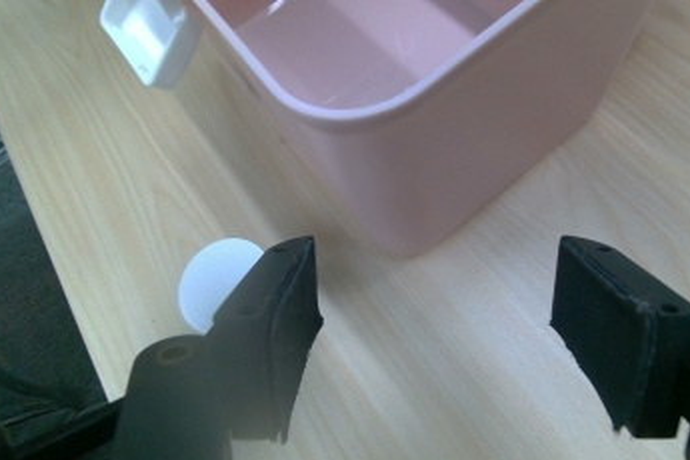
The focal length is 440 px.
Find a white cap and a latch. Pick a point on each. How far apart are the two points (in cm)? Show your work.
White cap: pixel (215, 281), depth ≈ 17.3 cm
Latch: pixel (149, 33), depth ≈ 15.0 cm
Offset in the image plane ≈ 9.0 cm
Depth offset = 17.3 - 15.0 = 2.3 cm
Distance = sqrt(offset in the image plane^2 + depth offset^2) = sqrt(9.0^2 + 2.3^2) = 9.3 cm
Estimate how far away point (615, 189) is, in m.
0.22
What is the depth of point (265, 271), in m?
0.09
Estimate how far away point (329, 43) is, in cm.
27.7
